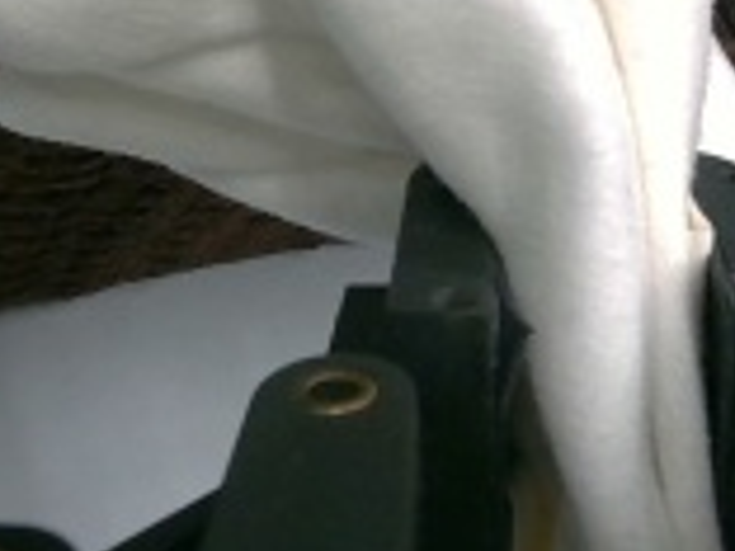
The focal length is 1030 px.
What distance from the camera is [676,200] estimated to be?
87 millimetres

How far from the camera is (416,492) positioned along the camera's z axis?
61 mm

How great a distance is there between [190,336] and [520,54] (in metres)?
0.251

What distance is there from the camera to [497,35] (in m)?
0.081

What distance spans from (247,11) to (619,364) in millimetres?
45

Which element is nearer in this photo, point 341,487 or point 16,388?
point 341,487

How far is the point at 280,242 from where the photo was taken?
0.334 metres

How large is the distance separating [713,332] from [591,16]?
0.028 meters

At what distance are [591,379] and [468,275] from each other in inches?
0.52

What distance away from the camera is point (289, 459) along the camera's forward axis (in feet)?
0.213

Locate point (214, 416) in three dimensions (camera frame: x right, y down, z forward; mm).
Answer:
(-44, 41, 314)

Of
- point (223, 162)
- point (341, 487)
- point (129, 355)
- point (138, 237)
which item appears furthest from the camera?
point (129, 355)

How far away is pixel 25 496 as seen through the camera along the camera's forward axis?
0.926 ft

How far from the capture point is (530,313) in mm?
86

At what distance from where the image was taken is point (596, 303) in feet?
0.271

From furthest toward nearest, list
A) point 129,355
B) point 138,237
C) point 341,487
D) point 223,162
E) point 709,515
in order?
1. point 129,355
2. point 138,237
3. point 223,162
4. point 709,515
5. point 341,487

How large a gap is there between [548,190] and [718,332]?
18 mm

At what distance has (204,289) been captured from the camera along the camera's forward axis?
0.329 metres

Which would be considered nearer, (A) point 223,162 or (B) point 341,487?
(B) point 341,487

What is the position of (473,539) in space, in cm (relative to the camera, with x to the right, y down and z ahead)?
(0.8, 2.0, 8.1)

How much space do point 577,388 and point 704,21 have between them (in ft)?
0.120

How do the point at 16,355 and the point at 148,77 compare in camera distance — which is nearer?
the point at 148,77

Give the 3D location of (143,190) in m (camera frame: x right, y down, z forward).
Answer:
(-0.052, -0.021, 0.252)
